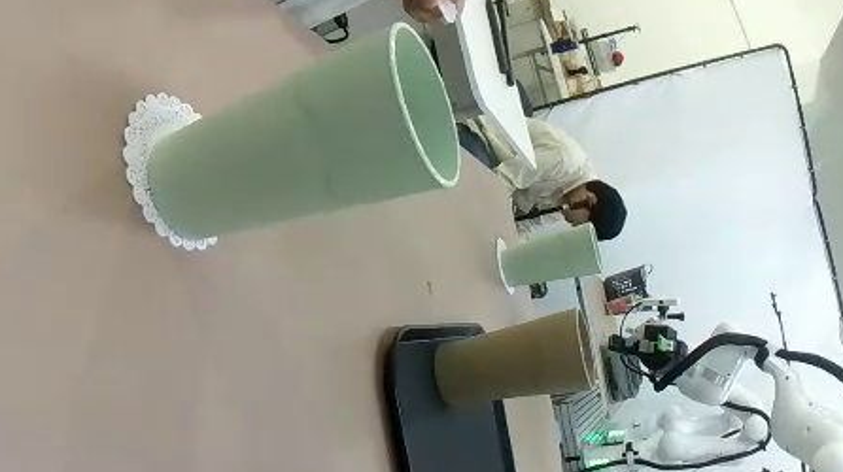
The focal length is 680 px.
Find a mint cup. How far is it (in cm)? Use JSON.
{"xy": [358, 129], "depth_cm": 30.7}
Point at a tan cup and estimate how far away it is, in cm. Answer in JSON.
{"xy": [541, 355], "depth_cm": 65.8}
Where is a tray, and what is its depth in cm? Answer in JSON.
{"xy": [454, 454], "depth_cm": 70.9}
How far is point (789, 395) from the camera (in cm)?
112.3
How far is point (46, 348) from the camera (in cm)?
27.6
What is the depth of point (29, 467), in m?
0.253
